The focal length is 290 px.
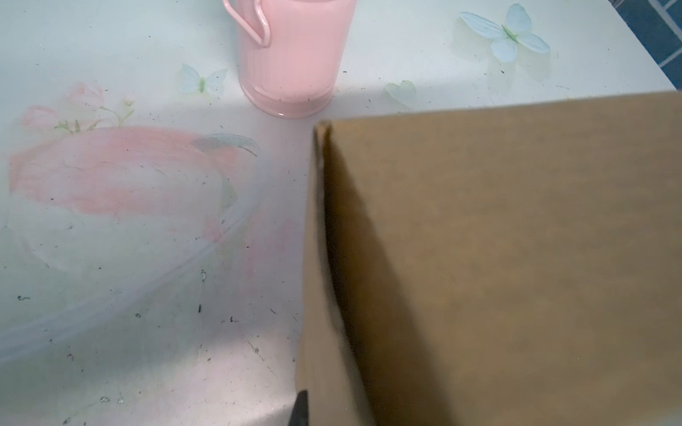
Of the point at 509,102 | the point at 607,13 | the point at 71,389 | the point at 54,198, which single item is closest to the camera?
the point at 71,389

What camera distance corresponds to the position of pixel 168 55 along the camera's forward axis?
10.69 inches

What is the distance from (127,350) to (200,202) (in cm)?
10.8

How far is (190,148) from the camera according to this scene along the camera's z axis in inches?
9.42

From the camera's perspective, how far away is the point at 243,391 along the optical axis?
0.588 ft

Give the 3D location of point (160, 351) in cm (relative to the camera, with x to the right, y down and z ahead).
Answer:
(-12.0, 8.6, 17.7)

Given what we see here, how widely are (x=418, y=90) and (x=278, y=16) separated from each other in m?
0.180

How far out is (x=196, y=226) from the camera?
0.215 m

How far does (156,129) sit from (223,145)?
0.057 meters

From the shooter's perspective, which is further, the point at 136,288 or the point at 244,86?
the point at 244,86

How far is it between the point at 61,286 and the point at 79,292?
1.3 cm

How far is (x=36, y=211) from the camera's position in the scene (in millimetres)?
192

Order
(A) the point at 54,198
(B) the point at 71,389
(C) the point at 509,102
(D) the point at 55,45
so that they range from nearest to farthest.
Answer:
1. (B) the point at 71,389
2. (A) the point at 54,198
3. (D) the point at 55,45
4. (C) the point at 509,102

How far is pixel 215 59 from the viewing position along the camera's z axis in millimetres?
281

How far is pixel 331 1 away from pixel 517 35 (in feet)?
1.055

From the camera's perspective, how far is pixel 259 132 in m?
0.261

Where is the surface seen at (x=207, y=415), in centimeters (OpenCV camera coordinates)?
(-8.5, 12.0, 16.9)

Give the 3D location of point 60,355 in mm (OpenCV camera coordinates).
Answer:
(-179, 84, 163)

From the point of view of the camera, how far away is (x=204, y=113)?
25.6cm

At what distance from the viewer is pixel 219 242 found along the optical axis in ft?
0.702

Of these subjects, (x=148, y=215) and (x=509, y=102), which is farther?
(x=509, y=102)

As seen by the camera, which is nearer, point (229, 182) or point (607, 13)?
point (229, 182)

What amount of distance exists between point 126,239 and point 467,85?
365mm
